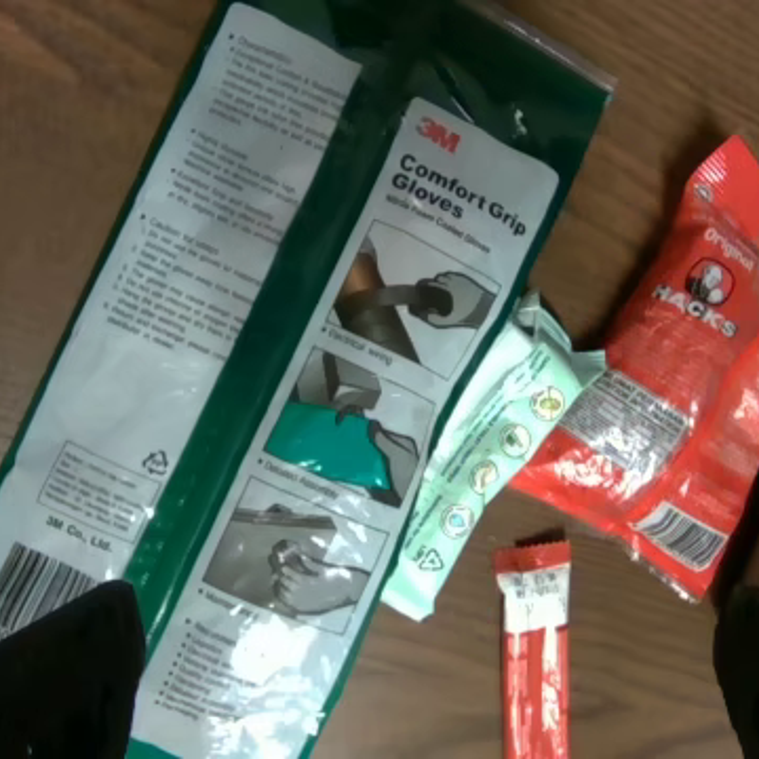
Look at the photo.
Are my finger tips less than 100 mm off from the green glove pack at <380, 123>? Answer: no
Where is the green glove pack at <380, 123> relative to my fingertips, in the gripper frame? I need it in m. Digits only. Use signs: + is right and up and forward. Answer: -0.014, 0.048, 0.177
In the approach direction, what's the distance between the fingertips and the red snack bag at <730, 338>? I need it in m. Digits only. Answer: 0.172
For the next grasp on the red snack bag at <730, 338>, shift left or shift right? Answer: right
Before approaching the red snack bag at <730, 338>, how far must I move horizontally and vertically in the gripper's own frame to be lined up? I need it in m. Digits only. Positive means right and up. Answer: 0.118, -0.029
